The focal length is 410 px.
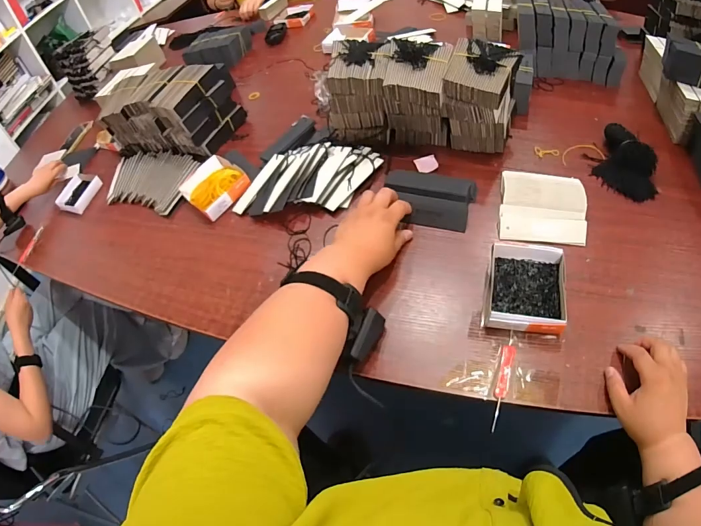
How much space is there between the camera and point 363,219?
51.3cm

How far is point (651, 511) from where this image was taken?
11.38 inches

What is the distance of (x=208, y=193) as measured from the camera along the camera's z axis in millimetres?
691

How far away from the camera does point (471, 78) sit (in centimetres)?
54.4

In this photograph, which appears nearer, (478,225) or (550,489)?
(550,489)

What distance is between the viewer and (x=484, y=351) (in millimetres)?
468

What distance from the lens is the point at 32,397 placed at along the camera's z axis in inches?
22.62

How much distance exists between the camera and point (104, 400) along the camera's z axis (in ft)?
2.699

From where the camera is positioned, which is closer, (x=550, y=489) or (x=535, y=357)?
(x=550, y=489)

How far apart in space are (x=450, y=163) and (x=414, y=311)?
0.911 ft

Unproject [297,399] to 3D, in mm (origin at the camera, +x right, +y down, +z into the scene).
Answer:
(-50, 128, 366)

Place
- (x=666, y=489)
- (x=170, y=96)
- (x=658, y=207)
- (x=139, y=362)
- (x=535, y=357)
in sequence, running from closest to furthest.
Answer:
(x=666, y=489) → (x=535, y=357) → (x=658, y=207) → (x=170, y=96) → (x=139, y=362)

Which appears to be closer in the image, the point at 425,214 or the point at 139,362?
the point at 425,214

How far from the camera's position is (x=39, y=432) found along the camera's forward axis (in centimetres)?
56.1

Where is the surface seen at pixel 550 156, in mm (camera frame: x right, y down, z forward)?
(342, -180, 622)

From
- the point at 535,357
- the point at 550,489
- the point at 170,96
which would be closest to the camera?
the point at 550,489

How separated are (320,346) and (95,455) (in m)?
0.838

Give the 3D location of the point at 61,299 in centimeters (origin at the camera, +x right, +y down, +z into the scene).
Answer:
(-76.4, 10.2, 87.7)

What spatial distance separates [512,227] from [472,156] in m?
0.172

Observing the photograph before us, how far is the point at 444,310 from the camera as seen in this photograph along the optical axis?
1.672 feet

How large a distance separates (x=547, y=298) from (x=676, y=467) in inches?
10.86

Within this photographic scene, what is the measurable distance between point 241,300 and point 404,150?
0.372 meters

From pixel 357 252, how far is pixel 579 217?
32.7 centimetres
